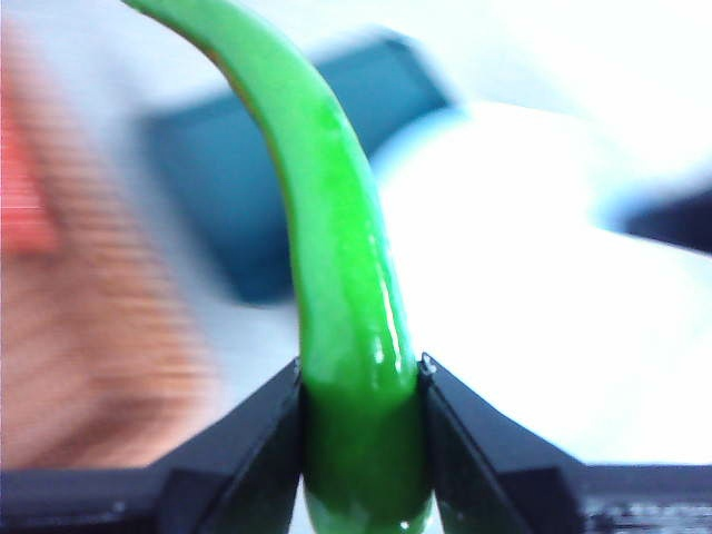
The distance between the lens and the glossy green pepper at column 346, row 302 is 11.0 cm.
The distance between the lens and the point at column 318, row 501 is 11.0 cm.
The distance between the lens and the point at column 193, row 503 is 6.4 cm.
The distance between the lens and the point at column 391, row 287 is 11.4 cm.
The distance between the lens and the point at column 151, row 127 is 36.5 cm.
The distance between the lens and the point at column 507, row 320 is 41.4 cm.
